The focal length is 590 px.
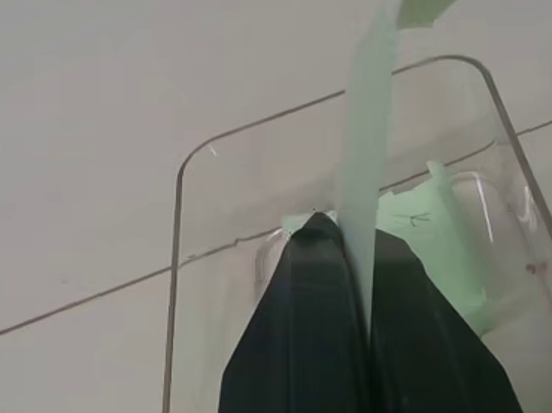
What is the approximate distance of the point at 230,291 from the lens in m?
0.23

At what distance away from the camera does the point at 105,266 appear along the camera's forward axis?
0.896 feet

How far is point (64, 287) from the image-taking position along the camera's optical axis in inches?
10.94

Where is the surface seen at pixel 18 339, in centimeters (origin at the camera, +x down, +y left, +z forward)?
(6.1, 11.7, 27.1)

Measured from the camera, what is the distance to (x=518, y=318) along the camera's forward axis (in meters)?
0.18

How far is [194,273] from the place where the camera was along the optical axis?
243mm

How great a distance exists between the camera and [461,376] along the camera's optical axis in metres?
0.06

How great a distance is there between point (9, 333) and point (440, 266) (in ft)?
0.65

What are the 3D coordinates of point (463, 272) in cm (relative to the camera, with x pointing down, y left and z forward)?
(2.2, -6.1, 19.2)

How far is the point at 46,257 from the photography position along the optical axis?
11.69 inches

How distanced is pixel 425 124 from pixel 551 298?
0.09 metres

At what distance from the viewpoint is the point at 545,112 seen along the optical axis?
0.22m

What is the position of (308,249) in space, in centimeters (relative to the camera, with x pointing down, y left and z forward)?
(0.6, -0.4, 8.0)

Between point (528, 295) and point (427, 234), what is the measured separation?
38mm

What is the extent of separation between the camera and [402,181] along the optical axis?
22.8 cm
